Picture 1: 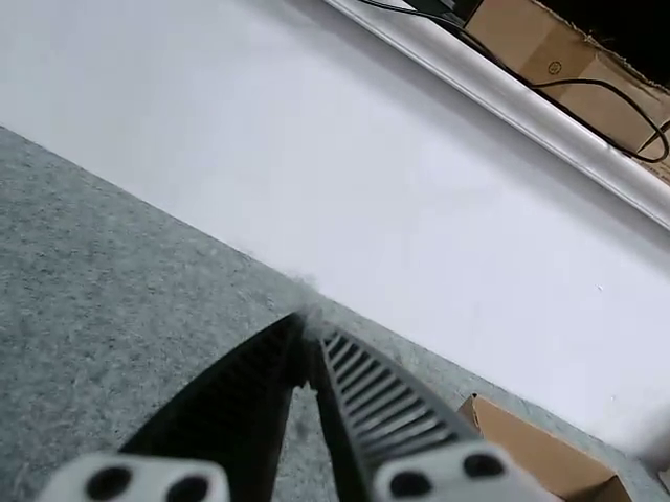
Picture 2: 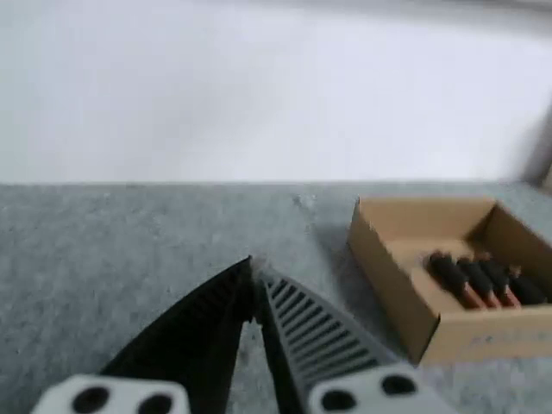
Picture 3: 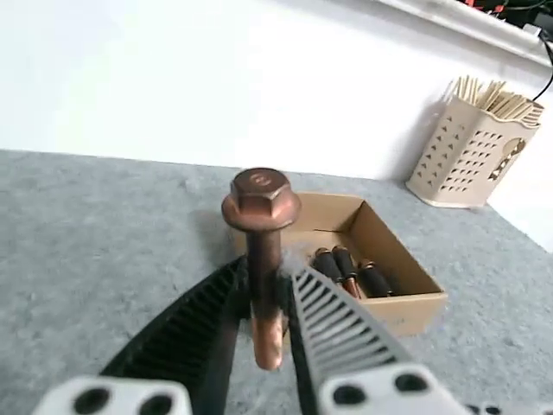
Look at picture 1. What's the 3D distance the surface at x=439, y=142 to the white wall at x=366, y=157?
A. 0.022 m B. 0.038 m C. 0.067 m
C.

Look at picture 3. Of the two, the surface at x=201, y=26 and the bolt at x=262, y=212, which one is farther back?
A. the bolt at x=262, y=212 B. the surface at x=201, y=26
B.

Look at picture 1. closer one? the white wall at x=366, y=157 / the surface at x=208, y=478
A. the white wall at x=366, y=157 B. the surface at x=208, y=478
B.

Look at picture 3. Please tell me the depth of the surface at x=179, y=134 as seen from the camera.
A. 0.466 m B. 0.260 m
A.

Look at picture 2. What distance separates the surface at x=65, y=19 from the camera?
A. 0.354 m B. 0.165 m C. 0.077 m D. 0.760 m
A.

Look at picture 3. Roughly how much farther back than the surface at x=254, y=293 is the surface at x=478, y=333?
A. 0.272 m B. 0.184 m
A.

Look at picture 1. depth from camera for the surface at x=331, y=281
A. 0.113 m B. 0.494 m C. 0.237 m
B.

